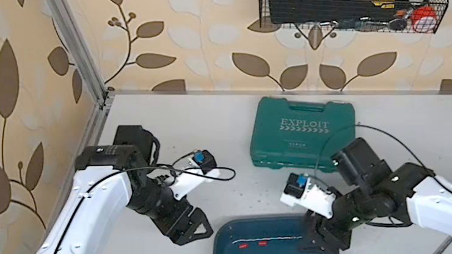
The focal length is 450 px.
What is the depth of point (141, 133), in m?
0.716
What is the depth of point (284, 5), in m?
0.854
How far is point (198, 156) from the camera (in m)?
0.760
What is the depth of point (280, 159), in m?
1.047
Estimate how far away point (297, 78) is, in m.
1.228
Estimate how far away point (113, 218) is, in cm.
55.9
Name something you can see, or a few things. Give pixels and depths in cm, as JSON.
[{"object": "red white tape roll", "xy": [424, 18], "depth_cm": 87.5}]
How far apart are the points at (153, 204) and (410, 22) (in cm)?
60.0
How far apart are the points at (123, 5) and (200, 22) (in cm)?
18.3
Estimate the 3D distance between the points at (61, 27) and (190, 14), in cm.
30.6
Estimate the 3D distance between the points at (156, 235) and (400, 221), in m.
0.389
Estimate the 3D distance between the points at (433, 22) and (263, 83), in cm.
51.0
